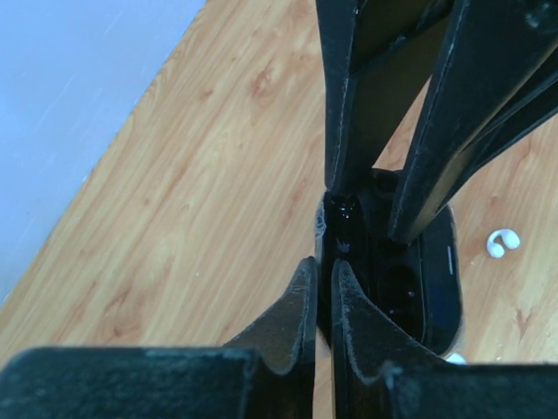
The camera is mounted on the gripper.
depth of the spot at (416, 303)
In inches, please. 5.2 inches
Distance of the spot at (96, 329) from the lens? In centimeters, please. 46.6 centimeters
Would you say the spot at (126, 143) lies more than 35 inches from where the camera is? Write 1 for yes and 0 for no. 0
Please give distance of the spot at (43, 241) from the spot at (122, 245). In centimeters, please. 10.9 centimeters
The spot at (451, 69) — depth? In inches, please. 3.0 inches
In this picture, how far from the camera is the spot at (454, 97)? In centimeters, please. 7.8 centimeters
